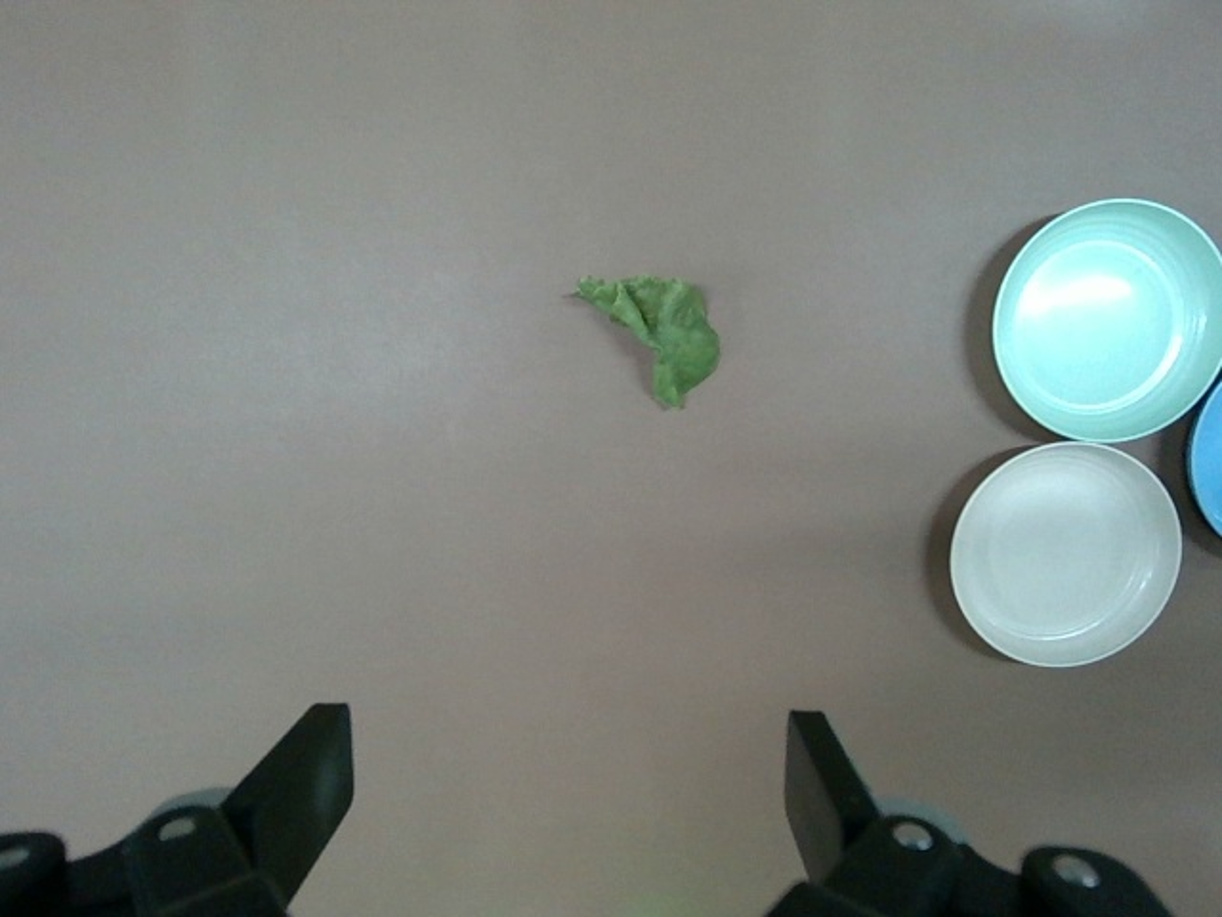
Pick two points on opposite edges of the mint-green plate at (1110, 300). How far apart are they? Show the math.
Actual span ≈ 19.7 cm
Edge pixels: (1107, 201), (1107, 442)
Apparent span = 442 − 201 = 241 px
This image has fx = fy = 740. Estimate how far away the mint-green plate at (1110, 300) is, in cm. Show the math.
Distance = focal length × actual span / apparent span = 740 × 19.7 / 241 = 60.5 cm
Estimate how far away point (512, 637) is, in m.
0.667
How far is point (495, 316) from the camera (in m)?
0.632
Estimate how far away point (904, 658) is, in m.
0.667
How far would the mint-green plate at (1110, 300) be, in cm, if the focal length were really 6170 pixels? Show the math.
Distance = focal length × actual span / apparent span = 6170 × 19.7 / 241 = 504.4 cm
